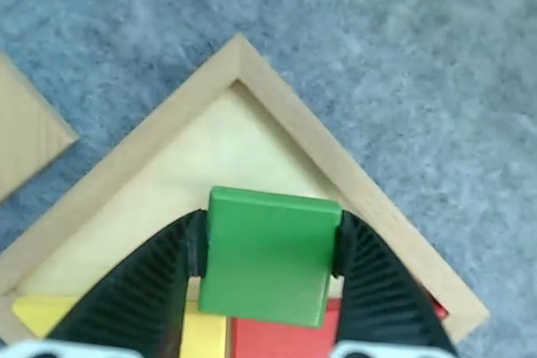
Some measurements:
depth at the yellow triangle: 0.133 meters
the square wooden tray seen at 306,124–the yellow triangle seen at 205,345 distance: 0.077 meters
the green square width across: 0.035 meters
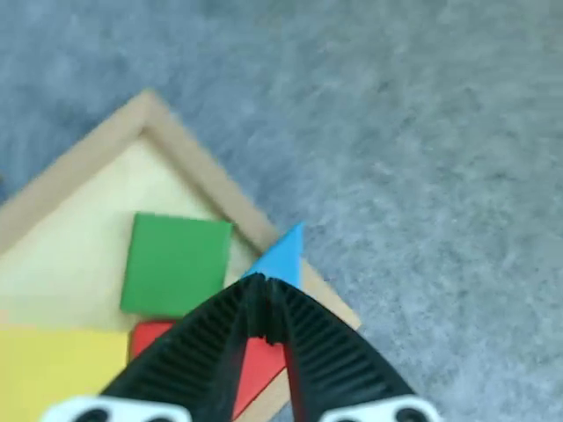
depth at the green square: 0.143 meters
the green square seen at 174,262–the light blue triangle seen at 281,253 distance: 0.039 meters
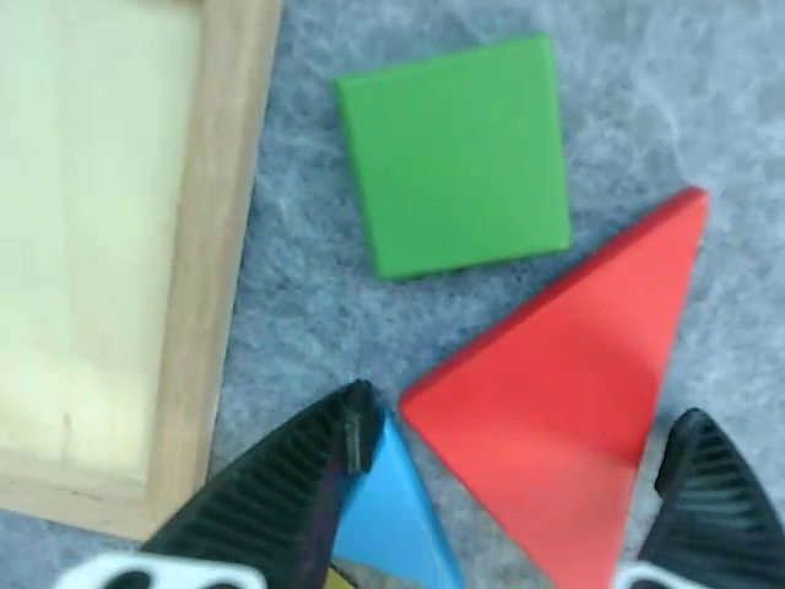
depth at the wooden tray: 0.096 meters
the wooden tray seen at 233,209–the red triangle seen at 564,393 distance: 0.069 meters
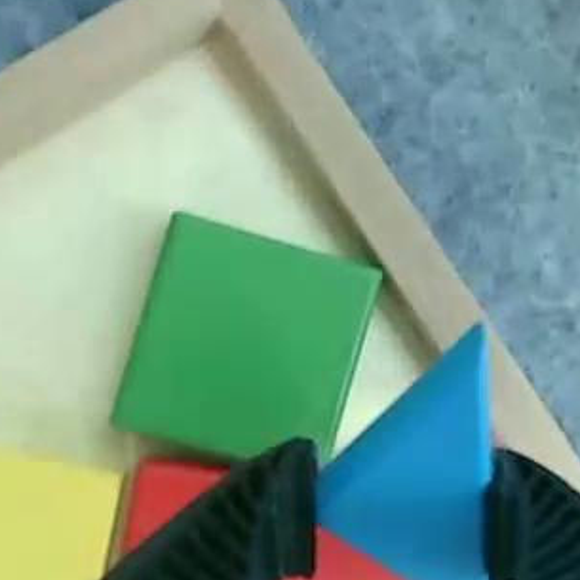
depth at the green square: 0.138 meters
the green square seen at 251,339–the square wooden tray seen at 278,54 distance: 0.047 meters
